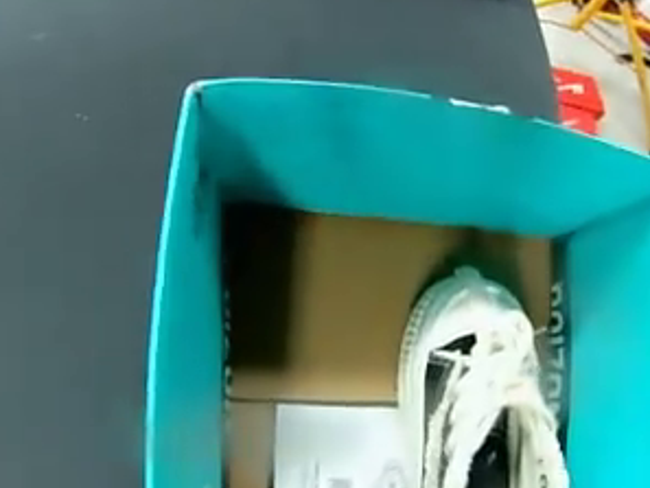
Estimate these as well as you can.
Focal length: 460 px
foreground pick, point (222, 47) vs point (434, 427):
point (434, 427)
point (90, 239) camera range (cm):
32
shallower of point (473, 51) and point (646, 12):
point (473, 51)
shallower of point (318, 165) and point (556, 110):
point (318, 165)
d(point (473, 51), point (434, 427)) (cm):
37
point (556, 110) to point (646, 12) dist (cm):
202
